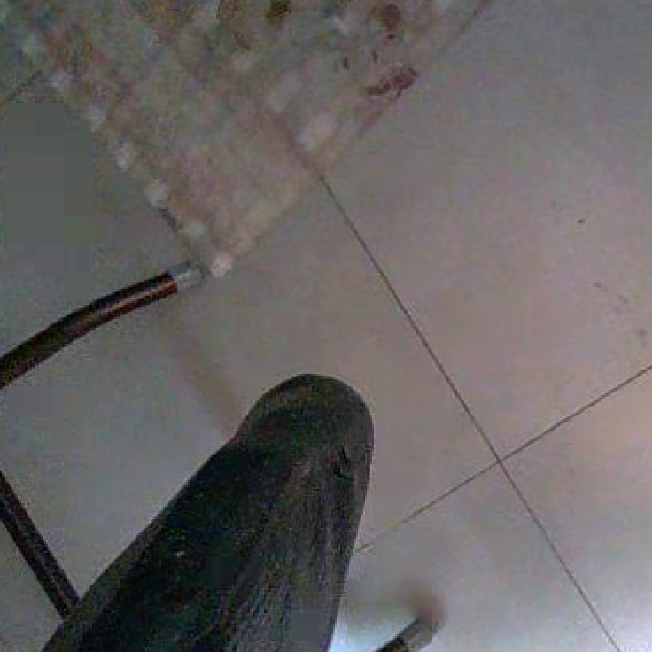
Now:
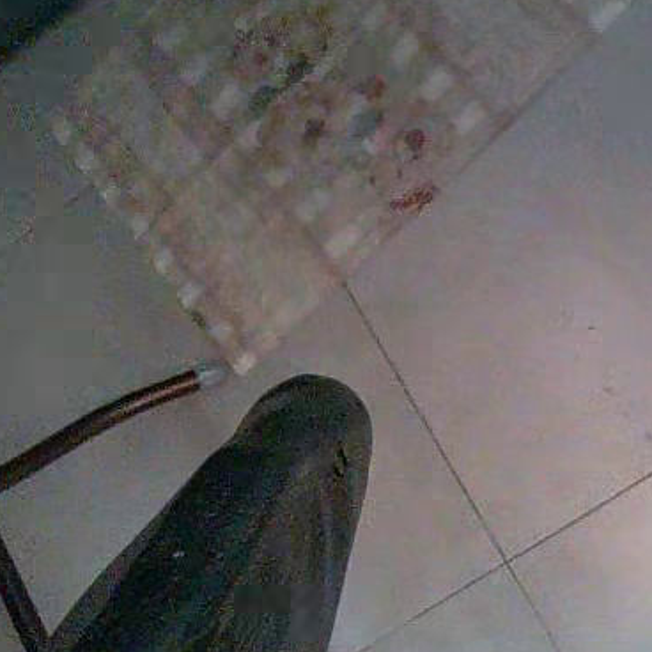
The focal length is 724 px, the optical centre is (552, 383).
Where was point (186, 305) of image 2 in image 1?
[154, 203]
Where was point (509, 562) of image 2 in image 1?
[502, 461]
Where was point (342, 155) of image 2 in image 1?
[312, 35]
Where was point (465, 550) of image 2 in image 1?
[457, 449]
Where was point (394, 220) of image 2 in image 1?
[371, 108]
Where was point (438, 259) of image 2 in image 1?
[420, 149]
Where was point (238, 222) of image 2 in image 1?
[203, 111]
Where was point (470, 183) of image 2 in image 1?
[451, 65]
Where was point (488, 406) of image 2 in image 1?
[476, 304]
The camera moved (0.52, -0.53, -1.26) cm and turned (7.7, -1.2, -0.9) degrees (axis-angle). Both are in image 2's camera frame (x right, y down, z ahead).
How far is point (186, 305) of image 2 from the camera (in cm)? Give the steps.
Match in image 1: (154, 203)
Lens distortion: small
Without the rotation = (154, 203) rotated by (-7.7, 1.2, 0.9) degrees = (185, 299)
Disparity in y = 299 - 305 = -6 px, too small to triangulate
Depth by eye ~ 73.6 cm
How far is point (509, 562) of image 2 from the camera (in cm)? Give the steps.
Match in image 1: (502, 461)
Lens distortion: small
Without the rotation = (502, 461) rotated by (-7.7, 1.2, 0.9) degrees = (514, 561)
Disparity in x = 514 - 509 = 5 px, too small to triangulate
Depth by eye ~ 65.3 cm
